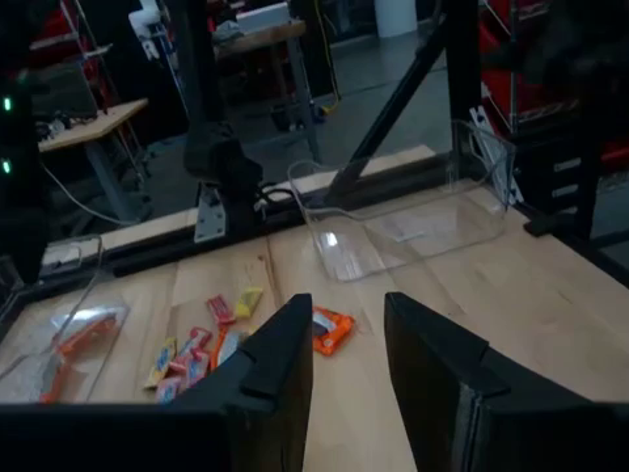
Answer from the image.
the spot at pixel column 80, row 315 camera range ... 0.541 meters.
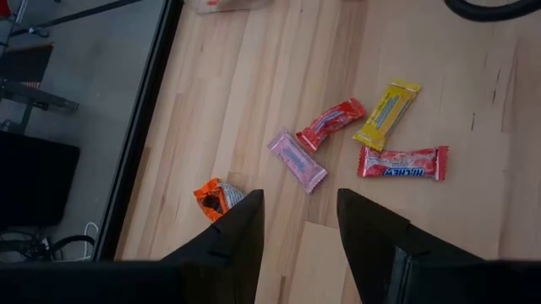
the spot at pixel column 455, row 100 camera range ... 0.205 meters.
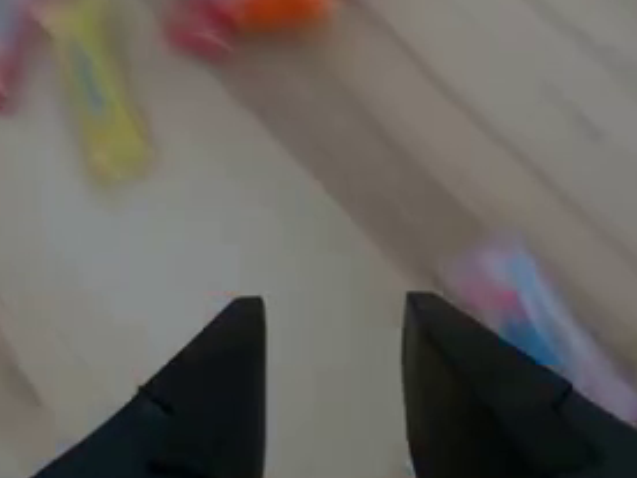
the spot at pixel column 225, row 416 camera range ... 0.069 meters.
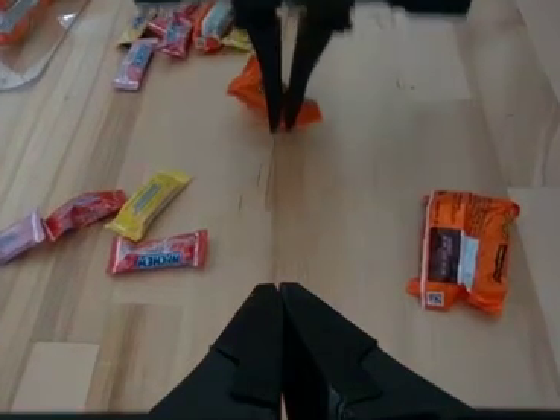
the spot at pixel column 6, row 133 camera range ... 0.386 meters.
